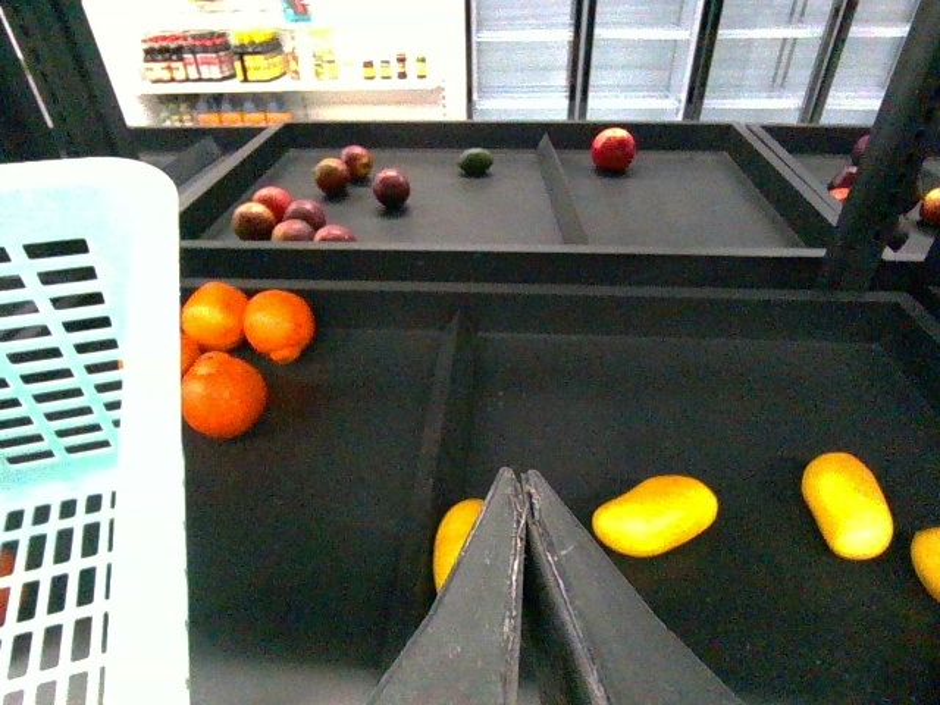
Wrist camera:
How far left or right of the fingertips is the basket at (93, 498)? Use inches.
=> 10 inches to the left
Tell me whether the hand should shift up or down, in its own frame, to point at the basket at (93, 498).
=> down
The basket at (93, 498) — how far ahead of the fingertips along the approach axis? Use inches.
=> 8 inches
